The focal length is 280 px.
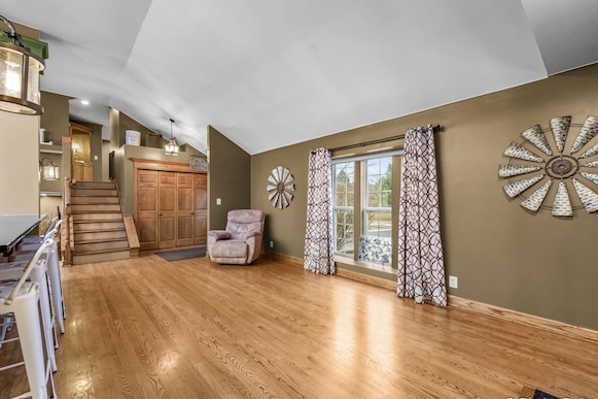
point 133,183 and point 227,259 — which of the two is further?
point 133,183

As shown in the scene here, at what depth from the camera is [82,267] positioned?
4858 millimetres

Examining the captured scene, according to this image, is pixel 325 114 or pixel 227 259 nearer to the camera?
pixel 325 114

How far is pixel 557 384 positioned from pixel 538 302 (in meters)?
1.00

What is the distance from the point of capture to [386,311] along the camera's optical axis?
2.97 m

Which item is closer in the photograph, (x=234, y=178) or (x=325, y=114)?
(x=325, y=114)

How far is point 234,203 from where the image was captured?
6.24 meters

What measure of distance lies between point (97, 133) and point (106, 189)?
3461mm

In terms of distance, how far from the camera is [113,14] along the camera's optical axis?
367cm

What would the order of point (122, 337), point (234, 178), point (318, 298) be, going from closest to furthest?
point (122, 337) → point (318, 298) → point (234, 178)

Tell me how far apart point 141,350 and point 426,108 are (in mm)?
3741

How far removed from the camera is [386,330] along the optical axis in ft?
8.30

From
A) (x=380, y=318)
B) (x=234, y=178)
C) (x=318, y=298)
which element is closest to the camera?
(x=380, y=318)

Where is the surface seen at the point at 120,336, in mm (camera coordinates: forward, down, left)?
(2347, 1168, 1518)

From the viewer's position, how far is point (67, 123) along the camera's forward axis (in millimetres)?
6876

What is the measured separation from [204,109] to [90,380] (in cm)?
472

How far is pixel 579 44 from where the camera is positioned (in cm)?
221

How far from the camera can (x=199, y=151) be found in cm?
794

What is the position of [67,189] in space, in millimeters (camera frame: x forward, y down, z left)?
(5940, -217, 4983)

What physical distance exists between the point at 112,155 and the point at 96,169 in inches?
72.2

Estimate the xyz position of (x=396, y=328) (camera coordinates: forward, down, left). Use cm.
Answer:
(257, 118, -90)

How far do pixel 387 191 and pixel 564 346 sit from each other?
256 cm

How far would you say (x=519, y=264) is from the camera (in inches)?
107
